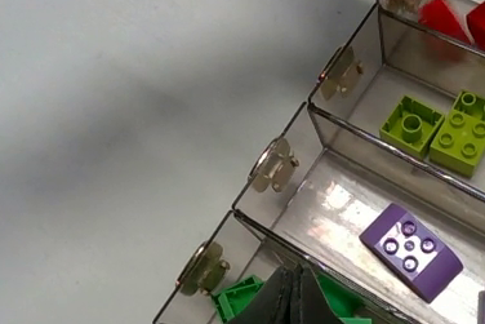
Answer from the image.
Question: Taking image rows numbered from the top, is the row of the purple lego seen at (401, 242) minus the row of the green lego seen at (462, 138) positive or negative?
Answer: positive

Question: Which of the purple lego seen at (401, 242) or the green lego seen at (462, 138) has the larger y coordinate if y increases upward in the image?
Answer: the green lego

